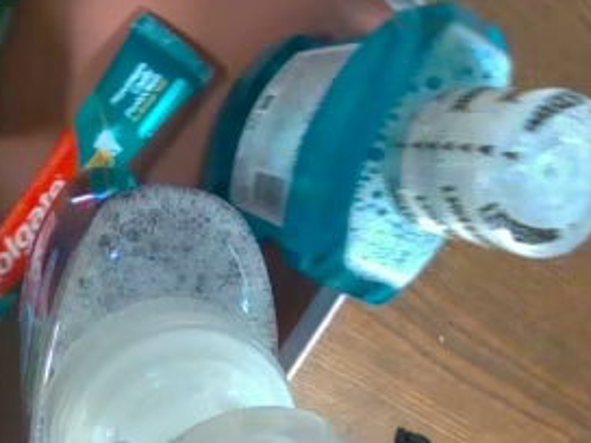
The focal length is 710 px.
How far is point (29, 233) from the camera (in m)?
0.254
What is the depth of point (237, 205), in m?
0.242
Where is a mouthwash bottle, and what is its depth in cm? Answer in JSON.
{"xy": [385, 153], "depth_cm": 15.8}
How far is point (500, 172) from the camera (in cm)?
12.4
